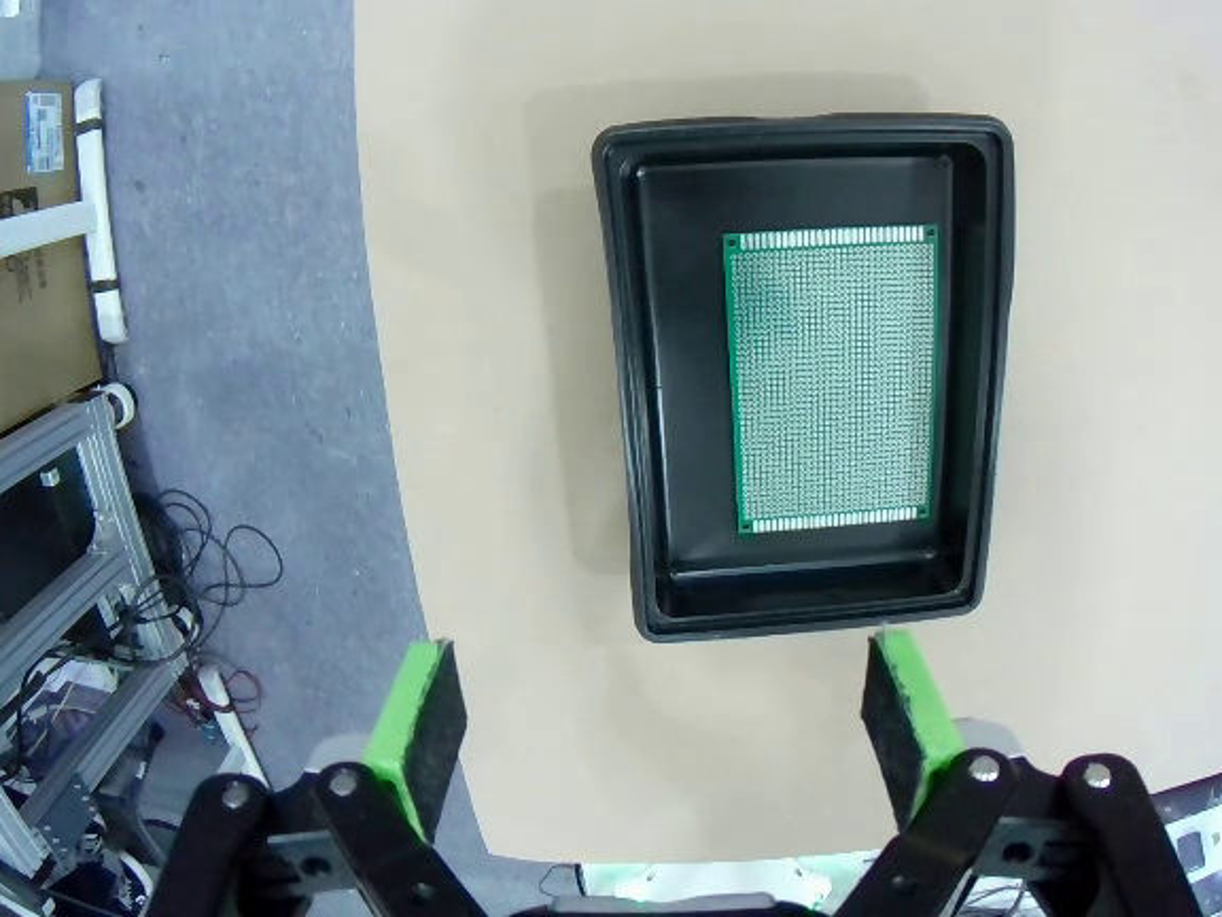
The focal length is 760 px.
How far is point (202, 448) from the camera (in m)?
1.250
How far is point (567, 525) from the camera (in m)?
0.306
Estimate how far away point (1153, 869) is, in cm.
6.6
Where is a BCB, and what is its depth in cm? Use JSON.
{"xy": [832, 376], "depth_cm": 28.1}
